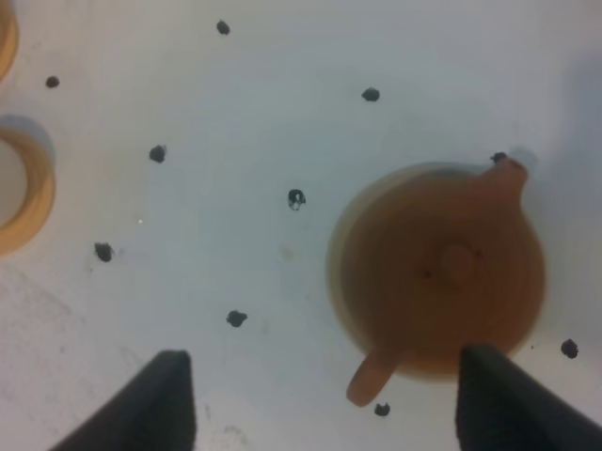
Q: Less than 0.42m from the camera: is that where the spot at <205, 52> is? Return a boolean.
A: true
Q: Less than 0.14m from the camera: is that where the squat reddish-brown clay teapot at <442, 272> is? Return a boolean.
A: false
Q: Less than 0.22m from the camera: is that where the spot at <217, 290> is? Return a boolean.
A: false
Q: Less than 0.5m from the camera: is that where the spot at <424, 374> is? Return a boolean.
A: true
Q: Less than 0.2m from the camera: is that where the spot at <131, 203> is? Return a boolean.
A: false
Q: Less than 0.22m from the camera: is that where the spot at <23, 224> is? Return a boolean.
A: false
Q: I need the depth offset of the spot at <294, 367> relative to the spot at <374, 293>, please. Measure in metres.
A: approx. 0.060m
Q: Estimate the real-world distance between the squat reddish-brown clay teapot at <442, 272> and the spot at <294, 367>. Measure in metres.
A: approx. 0.106m
